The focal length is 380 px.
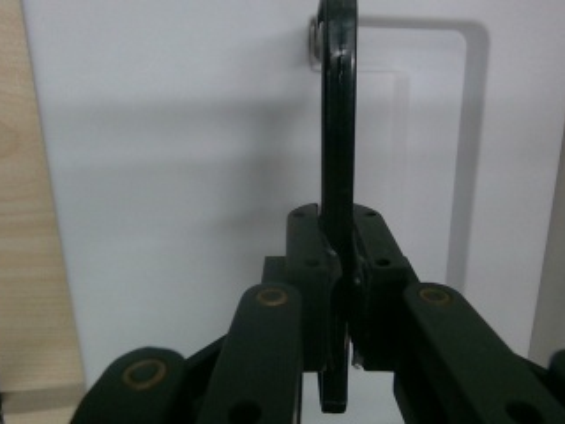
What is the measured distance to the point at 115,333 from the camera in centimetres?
17.0

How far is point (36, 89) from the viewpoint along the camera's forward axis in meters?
0.142

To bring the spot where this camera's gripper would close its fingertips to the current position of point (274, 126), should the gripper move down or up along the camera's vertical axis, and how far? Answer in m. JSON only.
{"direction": "up", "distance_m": 0.042}

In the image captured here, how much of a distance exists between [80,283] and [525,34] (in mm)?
210

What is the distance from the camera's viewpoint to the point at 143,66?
0.144 m

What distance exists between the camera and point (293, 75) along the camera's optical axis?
0.487ft

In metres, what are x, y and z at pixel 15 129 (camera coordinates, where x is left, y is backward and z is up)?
(0.098, -0.143, 0.030)

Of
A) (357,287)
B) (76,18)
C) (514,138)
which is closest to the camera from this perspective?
(357,287)

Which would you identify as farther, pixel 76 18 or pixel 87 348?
pixel 87 348

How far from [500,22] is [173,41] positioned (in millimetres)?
128

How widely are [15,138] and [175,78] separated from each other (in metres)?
0.063

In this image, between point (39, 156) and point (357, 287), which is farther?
point (39, 156)

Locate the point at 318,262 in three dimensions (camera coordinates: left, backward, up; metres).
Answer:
(-0.008, -0.083, -0.011)

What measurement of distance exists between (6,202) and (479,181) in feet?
0.633

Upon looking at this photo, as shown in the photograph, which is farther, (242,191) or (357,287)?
(242,191)

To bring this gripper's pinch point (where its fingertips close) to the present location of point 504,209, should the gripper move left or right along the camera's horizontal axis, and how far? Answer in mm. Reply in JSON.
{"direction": "right", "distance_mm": 86}

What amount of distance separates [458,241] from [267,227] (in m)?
0.087

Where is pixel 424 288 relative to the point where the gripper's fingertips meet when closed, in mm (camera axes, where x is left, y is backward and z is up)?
(-16, 36, -8)

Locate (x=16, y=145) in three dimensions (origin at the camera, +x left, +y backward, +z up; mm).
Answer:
(98, -144, 25)

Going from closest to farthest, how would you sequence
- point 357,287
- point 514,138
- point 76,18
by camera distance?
point 357,287 → point 76,18 → point 514,138

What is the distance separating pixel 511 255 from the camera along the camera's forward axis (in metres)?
0.176

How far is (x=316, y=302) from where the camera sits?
0.263 feet

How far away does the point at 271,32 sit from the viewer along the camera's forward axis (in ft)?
0.472

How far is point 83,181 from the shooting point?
0.498 ft

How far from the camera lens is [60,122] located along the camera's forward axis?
14.6 cm

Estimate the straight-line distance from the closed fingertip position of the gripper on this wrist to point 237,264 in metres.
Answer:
0.065
